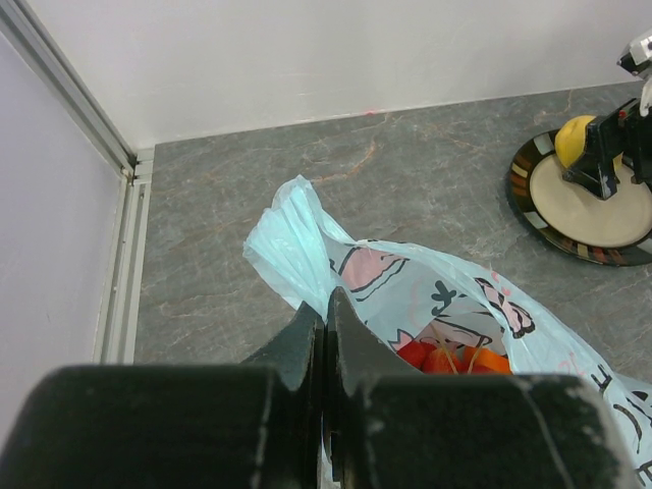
A string stretched from point (7, 287) to point (609, 464) would measure 0.51m.
The camera's distance to point (523, 106) comes out to 0.63m.
The depth of point (609, 464) is 0.03m.
In camera coordinates, point (308, 59) has a depth of 0.55m.
Point (7, 287) has a depth from the camera of 0.40m.
